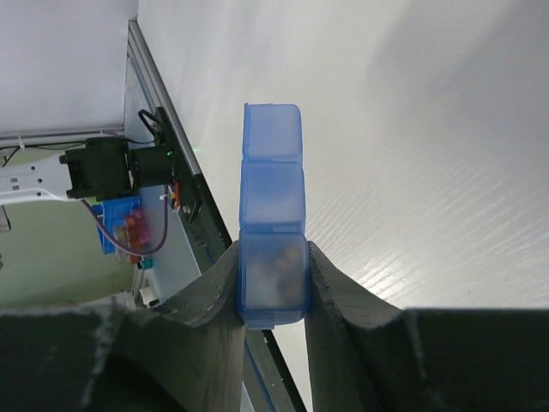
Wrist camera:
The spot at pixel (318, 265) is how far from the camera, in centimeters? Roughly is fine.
11cm.
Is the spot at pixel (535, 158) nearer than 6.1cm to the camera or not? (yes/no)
No.
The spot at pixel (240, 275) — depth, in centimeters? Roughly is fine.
11cm.
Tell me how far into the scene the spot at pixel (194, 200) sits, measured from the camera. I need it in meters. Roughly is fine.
0.49m.
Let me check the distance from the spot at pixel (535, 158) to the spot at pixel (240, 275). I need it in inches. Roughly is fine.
6in.
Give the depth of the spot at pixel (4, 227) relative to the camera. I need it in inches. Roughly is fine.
32in.
